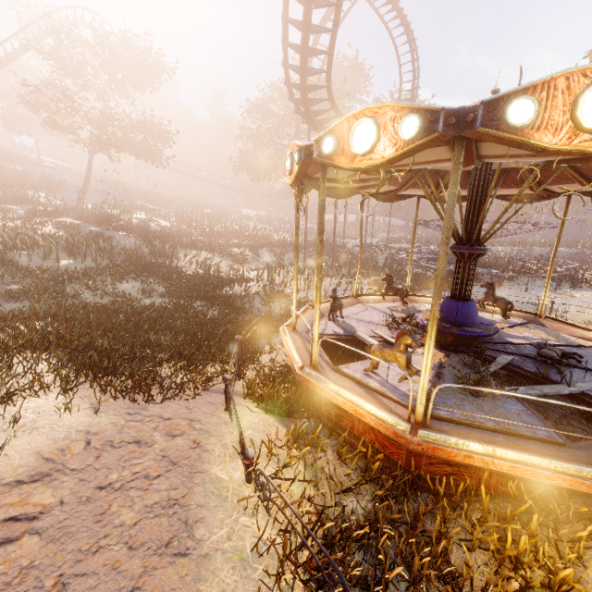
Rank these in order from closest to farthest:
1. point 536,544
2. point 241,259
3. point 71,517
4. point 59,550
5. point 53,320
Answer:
point 59,550 → point 71,517 → point 536,544 → point 53,320 → point 241,259

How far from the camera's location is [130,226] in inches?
1027

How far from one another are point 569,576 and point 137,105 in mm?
91026

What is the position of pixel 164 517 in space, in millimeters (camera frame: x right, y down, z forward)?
(-1398, 2349, 3139)

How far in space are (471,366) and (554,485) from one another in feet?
7.56

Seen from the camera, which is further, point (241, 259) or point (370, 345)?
point (241, 259)

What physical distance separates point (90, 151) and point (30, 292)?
78.5ft

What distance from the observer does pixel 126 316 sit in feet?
30.7

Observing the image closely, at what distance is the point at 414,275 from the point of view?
69.9 ft

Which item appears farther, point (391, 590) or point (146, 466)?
point (146, 466)

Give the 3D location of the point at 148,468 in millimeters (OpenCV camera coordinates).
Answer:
(-1885, 2204, 3781)

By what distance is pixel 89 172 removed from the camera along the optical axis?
27.2m

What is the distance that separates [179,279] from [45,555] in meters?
13.2

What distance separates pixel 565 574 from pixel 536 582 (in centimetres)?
27

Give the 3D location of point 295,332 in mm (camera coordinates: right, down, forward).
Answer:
(-11, 850, 6887)

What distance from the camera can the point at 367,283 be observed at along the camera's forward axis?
19.5 meters

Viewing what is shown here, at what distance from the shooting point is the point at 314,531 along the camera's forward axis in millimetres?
3459

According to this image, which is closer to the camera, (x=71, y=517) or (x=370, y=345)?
(x=71, y=517)

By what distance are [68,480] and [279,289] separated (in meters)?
11.0

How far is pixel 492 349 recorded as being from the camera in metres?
6.52

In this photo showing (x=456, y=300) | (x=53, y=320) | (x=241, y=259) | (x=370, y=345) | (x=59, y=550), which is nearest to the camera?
(x=59, y=550)

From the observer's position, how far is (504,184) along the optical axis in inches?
286

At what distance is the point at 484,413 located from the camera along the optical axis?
4.24 m
